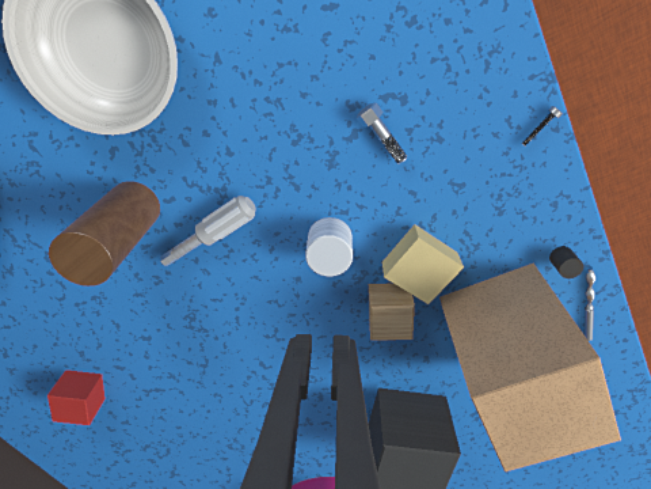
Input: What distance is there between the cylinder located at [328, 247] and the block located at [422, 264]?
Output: 6.3cm
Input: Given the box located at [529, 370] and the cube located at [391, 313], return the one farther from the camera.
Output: The cube
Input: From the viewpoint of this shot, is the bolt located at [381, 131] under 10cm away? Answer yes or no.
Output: No
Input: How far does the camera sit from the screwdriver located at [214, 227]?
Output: 29.5cm
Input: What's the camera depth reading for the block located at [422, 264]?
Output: 29.9cm
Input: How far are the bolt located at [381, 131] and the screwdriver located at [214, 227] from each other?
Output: 11.9cm
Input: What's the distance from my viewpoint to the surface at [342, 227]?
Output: 29.9cm
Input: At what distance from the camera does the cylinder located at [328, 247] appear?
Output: 28.7cm
